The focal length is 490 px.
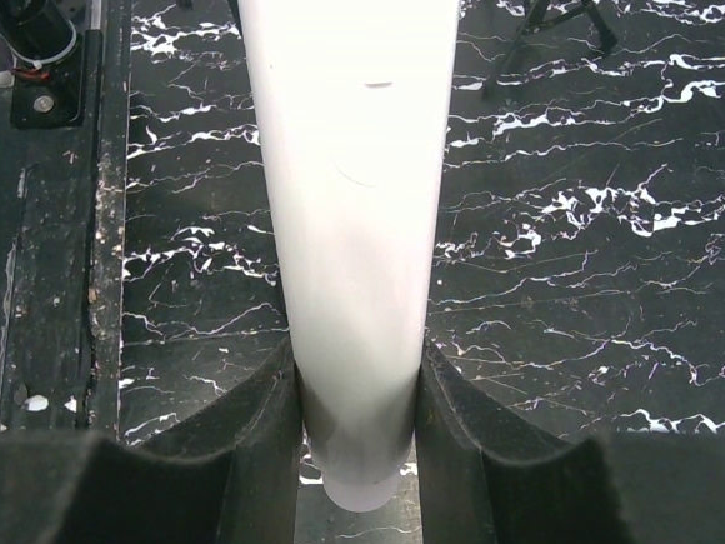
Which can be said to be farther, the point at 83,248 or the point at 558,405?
the point at 83,248

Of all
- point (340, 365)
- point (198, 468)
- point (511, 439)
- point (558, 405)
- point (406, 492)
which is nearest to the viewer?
point (198, 468)

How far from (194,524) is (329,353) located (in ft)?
0.18

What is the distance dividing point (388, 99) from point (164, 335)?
409mm

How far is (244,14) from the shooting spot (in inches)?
2.85

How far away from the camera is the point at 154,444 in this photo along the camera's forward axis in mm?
71

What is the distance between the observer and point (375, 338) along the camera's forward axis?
101 millimetres

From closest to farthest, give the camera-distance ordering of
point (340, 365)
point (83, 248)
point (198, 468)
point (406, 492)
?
1. point (198, 468)
2. point (340, 365)
3. point (406, 492)
4. point (83, 248)

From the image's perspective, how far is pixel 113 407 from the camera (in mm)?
412

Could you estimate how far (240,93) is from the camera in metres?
0.52

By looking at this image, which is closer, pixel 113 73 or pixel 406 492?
pixel 406 492

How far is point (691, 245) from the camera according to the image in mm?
468

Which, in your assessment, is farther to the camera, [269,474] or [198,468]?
[269,474]

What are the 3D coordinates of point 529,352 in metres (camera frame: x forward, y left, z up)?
(0.430, -0.148, -0.071)

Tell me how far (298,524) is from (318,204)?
0.37 meters

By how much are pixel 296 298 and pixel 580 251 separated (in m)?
0.43

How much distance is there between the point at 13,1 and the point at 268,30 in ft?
1.71

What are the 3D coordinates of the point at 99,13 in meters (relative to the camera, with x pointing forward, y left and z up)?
(0.559, 0.297, 0.292)

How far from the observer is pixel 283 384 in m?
0.10

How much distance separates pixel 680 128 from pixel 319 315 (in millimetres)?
564

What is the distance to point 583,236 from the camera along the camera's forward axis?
0.47m

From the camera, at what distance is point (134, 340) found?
42.9 cm

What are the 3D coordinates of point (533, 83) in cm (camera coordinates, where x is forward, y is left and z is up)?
(53.2, -18.5, 20.4)
